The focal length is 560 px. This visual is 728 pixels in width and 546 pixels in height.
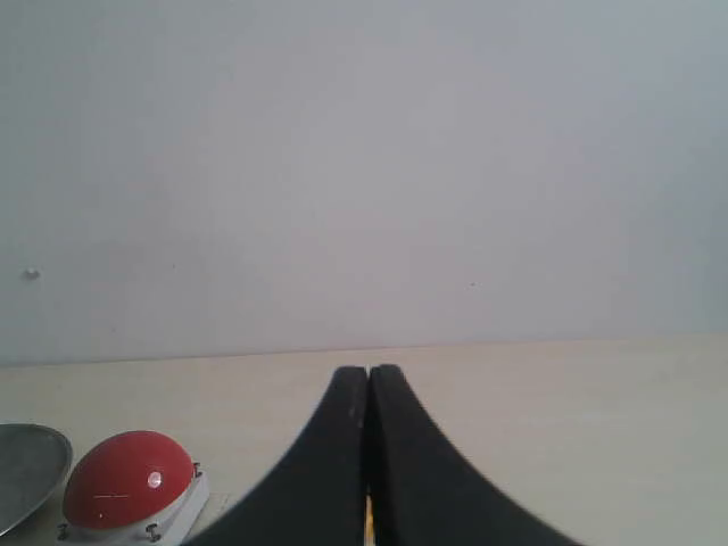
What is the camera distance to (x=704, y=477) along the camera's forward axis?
1.498ft

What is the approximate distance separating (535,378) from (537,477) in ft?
0.577

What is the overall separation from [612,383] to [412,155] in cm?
33.3

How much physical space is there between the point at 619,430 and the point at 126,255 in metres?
0.584

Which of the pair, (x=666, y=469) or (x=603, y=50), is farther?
(x=603, y=50)

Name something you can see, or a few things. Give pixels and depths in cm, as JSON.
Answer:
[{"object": "red button", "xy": [125, 482], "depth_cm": 39.9}]

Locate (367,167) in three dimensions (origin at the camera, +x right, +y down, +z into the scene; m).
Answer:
(0.006, -0.095, 0.653)

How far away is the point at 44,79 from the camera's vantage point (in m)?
0.639

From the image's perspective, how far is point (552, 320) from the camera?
27.78 inches

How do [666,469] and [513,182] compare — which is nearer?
[666,469]

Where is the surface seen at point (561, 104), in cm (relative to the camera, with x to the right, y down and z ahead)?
(21.9, -16.0, 62.2)

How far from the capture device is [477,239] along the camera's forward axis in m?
0.676

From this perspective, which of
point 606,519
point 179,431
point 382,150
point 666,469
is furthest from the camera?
point 382,150

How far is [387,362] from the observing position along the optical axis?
69.8 centimetres

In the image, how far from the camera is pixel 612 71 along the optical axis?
1.996 feet

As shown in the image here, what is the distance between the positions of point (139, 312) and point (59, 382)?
12.6cm

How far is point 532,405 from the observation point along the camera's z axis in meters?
0.578

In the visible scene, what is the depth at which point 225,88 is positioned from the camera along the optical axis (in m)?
0.632
